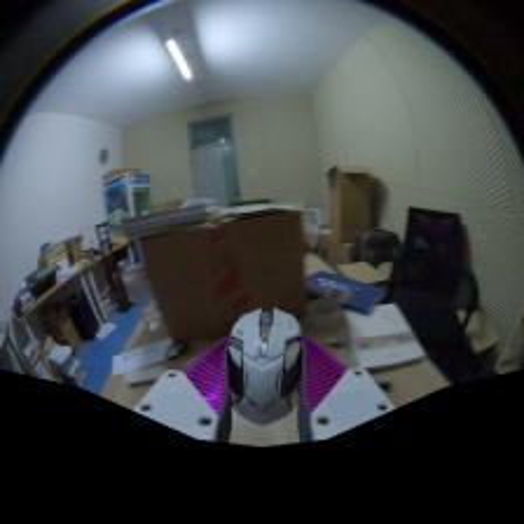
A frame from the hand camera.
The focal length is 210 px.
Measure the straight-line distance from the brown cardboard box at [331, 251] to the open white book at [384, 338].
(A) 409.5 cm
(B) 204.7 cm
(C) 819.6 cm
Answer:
(B)
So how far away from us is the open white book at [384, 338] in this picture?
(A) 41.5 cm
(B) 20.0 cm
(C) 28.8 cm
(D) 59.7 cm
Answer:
(A)
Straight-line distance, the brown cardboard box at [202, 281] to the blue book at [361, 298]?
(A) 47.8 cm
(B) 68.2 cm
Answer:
(A)
